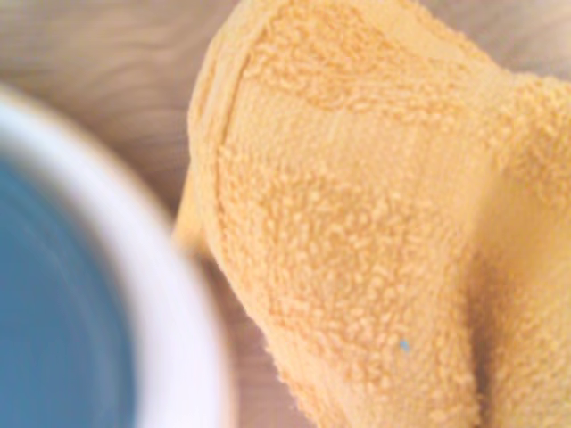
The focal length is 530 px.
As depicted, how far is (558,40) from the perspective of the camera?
0.205 m

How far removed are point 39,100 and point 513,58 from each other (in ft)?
0.617

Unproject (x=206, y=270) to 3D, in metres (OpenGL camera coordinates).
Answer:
(-0.037, -0.023, -0.227)

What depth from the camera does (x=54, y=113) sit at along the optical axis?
22.0cm

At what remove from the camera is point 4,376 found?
23.4 centimetres

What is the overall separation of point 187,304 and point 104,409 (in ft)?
0.203

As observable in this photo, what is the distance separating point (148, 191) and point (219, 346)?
0.073 meters

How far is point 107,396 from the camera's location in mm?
236

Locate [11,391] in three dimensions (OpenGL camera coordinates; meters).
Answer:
(-0.123, -0.076, -0.235)

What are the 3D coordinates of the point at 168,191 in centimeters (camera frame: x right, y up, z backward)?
(-5.2, 1.1, -22.4)

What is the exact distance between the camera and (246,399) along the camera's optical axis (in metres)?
0.238

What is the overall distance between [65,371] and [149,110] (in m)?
0.119

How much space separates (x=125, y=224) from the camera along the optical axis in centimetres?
22.0

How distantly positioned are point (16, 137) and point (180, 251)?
0.256 ft

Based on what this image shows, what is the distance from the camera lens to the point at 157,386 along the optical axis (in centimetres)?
23.4

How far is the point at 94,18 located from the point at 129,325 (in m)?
0.126

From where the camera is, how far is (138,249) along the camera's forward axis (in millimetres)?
222

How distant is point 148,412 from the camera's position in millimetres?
236
